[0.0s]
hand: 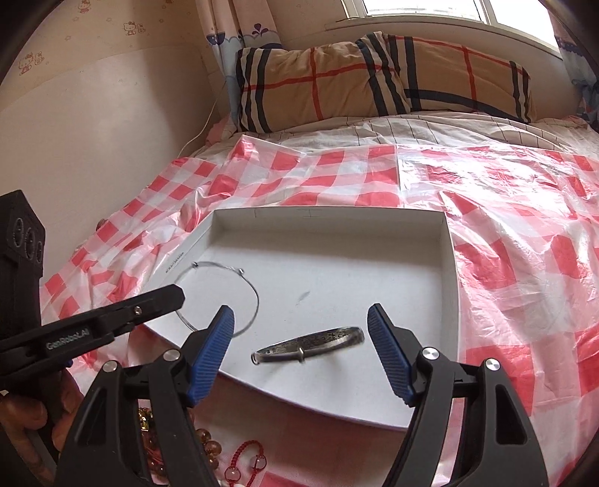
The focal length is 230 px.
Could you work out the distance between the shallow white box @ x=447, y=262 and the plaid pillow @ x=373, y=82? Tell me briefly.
roughly 70.3 cm

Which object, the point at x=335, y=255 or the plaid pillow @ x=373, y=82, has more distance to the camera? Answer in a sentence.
The plaid pillow @ x=373, y=82 is further.

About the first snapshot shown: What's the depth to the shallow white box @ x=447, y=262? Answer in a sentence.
The shallow white box @ x=447, y=262 sits about 15.8 cm away.

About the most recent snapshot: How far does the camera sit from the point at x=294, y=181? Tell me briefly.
Roughly 42.4 cm.

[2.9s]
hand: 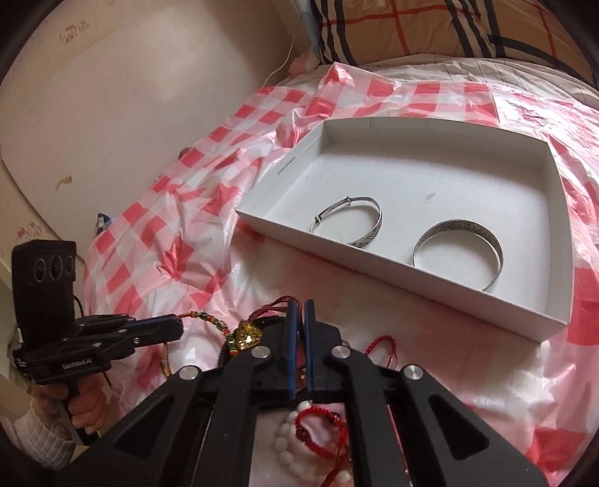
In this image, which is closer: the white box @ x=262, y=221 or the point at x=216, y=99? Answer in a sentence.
The white box @ x=262, y=221 sits closer.

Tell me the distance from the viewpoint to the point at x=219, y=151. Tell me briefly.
Estimated at 52.4 cm.

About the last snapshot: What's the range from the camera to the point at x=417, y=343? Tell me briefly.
11.7 cm or so.

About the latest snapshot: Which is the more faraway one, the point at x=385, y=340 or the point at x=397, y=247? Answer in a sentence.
I think the point at x=397, y=247.

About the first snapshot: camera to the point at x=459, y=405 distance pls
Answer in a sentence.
The depth is 9.4 cm.

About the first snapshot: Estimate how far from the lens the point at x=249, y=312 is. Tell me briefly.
Looks like 20.1 cm.

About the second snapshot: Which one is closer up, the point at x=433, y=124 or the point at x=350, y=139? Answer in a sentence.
The point at x=433, y=124 is in front.

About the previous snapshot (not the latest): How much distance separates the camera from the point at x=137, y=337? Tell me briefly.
Depth: 19.8 cm.

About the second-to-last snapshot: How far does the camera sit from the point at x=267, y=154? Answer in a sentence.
I'd estimate 51.4 cm.

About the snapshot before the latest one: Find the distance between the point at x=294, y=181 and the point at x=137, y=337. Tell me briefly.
36.4 cm

